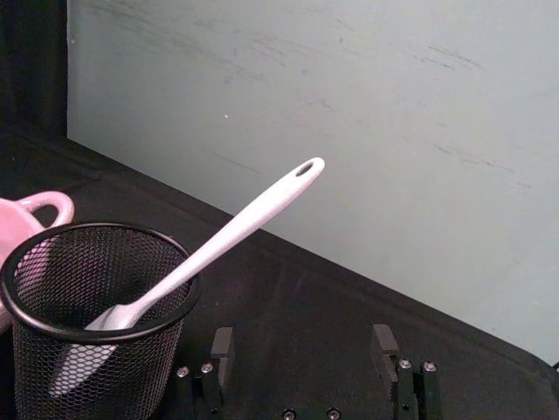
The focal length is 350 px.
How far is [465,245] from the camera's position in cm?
67.1

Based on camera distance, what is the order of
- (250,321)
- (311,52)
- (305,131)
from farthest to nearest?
1. (305,131)
2. (311,52)
3. (250,321)

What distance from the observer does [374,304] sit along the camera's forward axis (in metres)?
0.382

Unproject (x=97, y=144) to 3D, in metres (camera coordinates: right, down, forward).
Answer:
(-0.455, -0.164, 0.856)

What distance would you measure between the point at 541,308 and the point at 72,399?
0.799 metres

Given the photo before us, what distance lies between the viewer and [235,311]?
0.317 meters

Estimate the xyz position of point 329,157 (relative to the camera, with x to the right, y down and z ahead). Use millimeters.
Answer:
(102, -106, 695)

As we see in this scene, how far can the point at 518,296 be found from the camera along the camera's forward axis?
67.3cm

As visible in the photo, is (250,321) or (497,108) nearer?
(250,321)

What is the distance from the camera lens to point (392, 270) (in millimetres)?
741

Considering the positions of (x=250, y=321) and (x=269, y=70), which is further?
(x=269, y=70)

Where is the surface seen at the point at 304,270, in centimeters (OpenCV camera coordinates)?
(2.9, 7.0, 39.9)

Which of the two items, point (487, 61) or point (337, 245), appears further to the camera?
point (337, 245)

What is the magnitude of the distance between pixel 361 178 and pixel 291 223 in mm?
187

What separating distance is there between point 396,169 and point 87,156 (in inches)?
20.70

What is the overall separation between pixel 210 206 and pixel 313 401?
0.889 feet

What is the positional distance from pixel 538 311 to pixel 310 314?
591 millimetres

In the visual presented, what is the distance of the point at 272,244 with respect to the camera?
0.425m

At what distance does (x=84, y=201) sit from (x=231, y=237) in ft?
0.912

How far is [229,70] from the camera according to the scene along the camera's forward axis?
693 millimetres

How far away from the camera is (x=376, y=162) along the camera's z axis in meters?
0.669

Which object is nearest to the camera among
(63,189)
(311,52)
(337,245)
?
(63,189)

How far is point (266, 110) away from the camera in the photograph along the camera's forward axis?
699 mm
